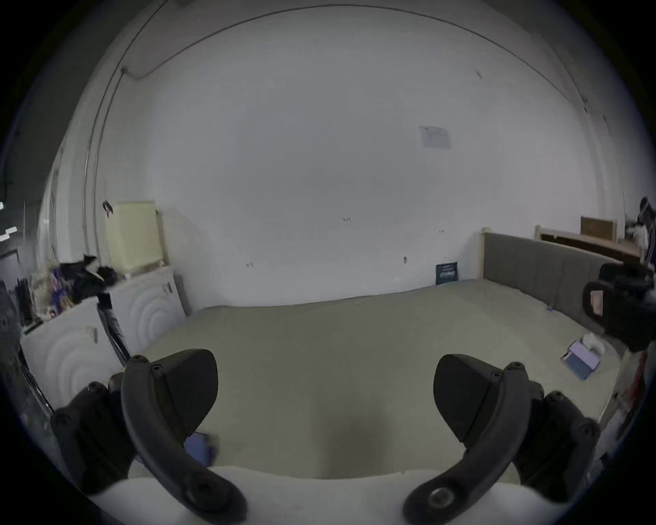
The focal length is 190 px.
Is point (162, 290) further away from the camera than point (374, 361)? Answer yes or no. yes
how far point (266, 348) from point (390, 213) 97.0 centimetres
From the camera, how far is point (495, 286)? 87.5 centimetres
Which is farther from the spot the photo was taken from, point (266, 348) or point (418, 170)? point (418, 170)
